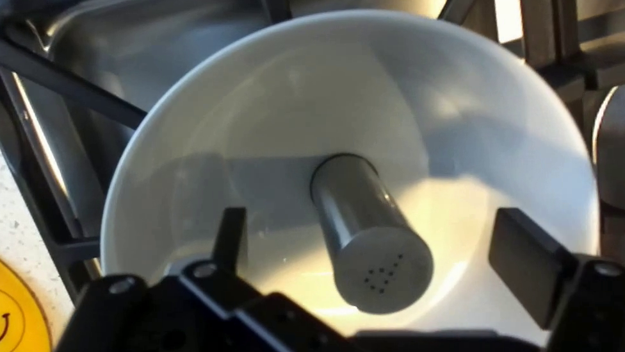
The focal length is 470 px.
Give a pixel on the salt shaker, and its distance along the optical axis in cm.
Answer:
[361,217], 15.9 cm

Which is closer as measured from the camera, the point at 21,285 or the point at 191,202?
the point at 191,202

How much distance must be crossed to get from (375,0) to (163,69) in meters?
0.128

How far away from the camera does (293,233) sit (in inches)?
9.27

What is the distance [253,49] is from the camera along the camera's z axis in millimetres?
155

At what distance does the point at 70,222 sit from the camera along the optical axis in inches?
9.47

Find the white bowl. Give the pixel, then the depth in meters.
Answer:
(282, 83), 0.201 meters

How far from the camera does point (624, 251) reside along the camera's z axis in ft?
1.051

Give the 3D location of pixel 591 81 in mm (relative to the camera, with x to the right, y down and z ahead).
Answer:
(129, -44, 230)

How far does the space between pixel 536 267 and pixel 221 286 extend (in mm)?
90

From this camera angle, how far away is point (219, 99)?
192mm

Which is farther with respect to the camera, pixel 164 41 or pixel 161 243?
pixel 164 41

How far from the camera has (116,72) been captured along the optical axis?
25.9cm

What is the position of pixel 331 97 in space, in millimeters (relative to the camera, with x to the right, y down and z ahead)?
(8, -35, 209)

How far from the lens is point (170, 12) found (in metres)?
0.254

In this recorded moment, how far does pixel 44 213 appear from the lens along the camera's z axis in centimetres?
23.0

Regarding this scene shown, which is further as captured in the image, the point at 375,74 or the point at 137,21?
the point at 137,21

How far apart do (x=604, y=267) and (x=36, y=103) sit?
0.802ft

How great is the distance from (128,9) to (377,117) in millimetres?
149
